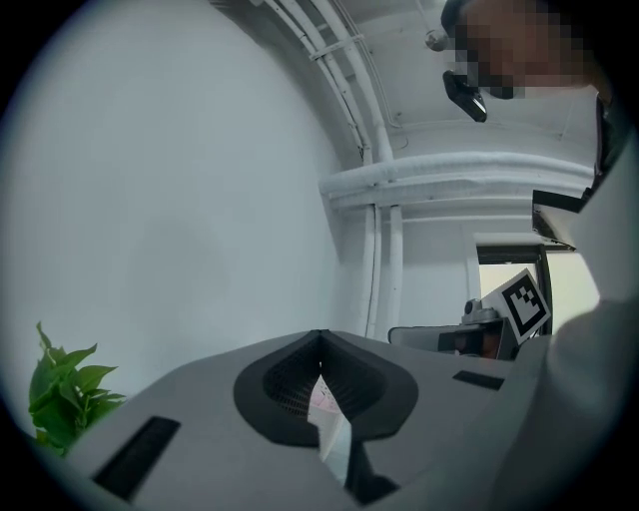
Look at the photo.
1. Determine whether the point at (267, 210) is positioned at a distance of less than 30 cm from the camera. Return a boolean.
false
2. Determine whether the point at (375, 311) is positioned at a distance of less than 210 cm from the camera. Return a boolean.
true
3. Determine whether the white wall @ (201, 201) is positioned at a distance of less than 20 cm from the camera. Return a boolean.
false
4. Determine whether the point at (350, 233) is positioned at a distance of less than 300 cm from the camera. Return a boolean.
true
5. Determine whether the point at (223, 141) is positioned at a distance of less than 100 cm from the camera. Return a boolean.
true
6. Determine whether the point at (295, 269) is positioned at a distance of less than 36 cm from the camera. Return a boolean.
false
